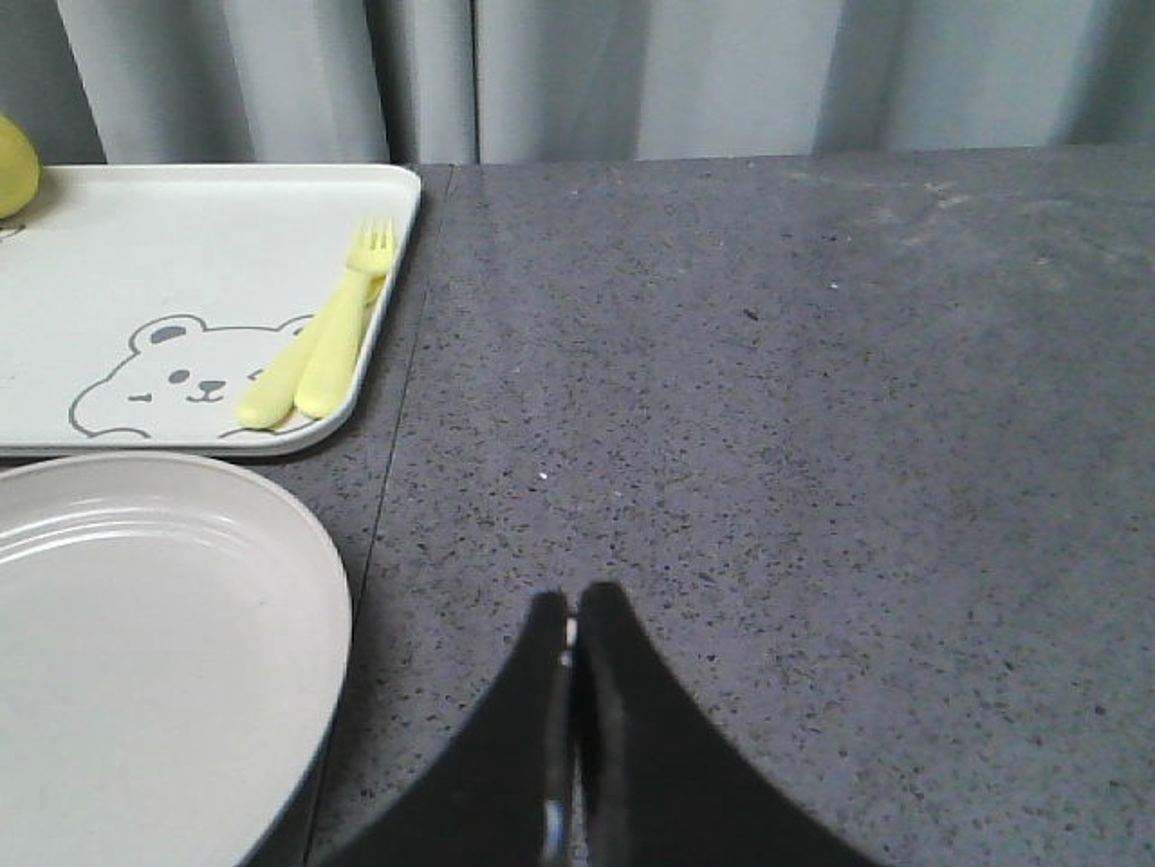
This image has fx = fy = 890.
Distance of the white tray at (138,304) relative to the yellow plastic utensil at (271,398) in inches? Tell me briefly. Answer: Around 5.2 inches.
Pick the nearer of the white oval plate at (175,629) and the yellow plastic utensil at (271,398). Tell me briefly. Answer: The white oval plate, I think.
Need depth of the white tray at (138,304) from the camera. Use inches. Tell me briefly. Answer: Close to 18.5 inches.
